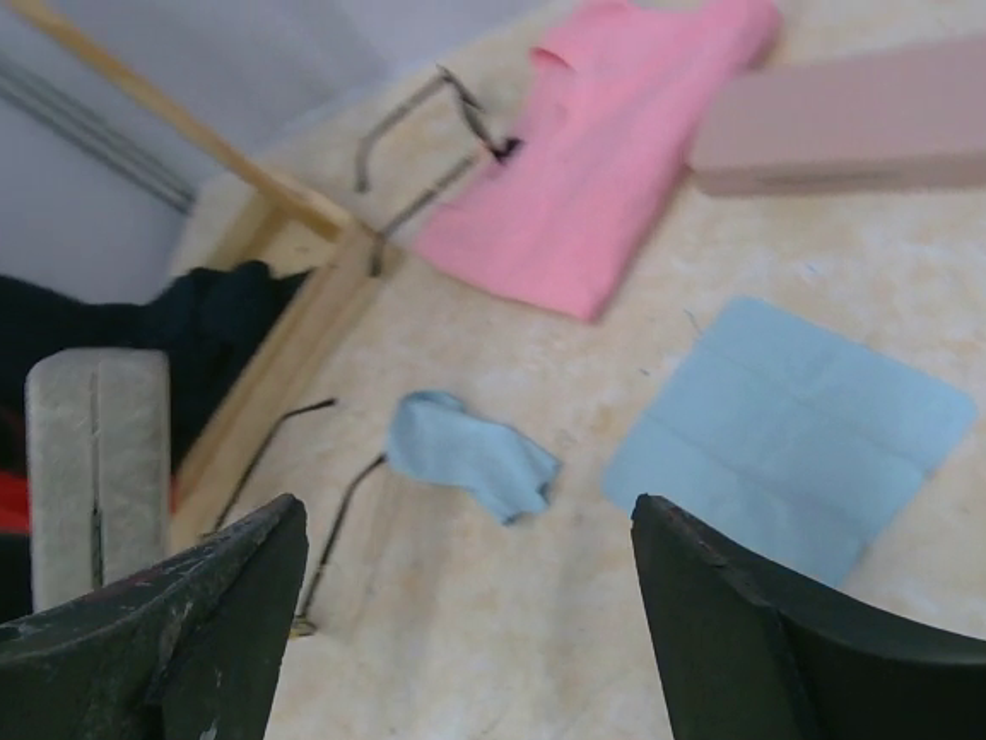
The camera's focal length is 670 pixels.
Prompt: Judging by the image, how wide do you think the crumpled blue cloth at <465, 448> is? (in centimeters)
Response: Something like 4.8 cm.

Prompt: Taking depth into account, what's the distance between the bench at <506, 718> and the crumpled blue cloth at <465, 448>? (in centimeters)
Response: Roughly 16.4 cm.

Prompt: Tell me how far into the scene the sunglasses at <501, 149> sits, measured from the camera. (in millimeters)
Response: Approximately 519 mm.

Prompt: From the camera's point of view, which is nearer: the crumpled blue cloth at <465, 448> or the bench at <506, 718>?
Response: The bench is closer.

